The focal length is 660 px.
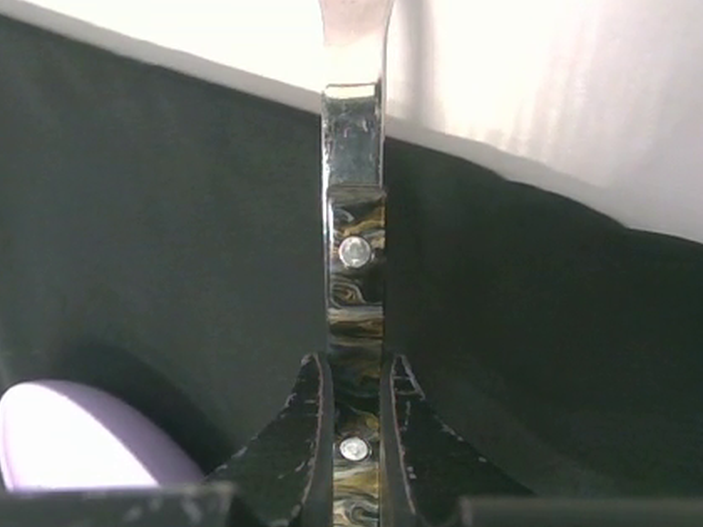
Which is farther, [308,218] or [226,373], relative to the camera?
[226,373]

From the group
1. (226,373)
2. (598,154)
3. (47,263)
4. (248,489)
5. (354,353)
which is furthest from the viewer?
(47,263)

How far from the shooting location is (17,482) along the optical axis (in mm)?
327

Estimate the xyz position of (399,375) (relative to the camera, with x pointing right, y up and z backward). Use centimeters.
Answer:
(0.9, -2.2, -12.5)

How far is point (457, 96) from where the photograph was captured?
0.126 m

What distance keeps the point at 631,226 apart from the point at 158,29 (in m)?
0.134

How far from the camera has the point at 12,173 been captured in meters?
0.264

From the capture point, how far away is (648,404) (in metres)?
0.118

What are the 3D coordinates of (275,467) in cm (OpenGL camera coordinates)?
(-1.0, -2.6, -8.3)

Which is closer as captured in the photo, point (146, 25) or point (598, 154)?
point (598, 154)

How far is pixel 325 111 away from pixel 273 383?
0.097 m

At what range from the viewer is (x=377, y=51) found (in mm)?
119

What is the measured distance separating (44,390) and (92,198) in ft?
0.268

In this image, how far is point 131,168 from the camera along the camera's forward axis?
207 millimetres

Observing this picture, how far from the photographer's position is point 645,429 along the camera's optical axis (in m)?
0.120

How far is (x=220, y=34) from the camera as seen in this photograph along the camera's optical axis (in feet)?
0.539

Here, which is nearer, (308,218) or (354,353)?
(354,353)

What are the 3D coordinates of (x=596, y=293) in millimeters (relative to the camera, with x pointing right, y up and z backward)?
(45, -6, -118)

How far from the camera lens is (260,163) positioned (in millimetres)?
167

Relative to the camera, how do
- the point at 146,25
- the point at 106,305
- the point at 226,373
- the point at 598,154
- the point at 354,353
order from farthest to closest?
the point at 106,305, the point at 226,373, the point at 146,25, the point at 354,353, the point at 598,154

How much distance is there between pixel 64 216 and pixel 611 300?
0.203 m

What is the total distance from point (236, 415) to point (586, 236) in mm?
138

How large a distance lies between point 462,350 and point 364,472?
1.34 inches
